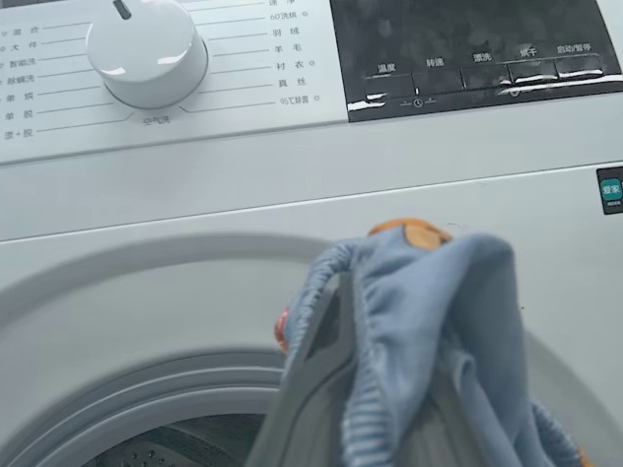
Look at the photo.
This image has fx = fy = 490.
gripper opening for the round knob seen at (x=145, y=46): 5.2 cm.
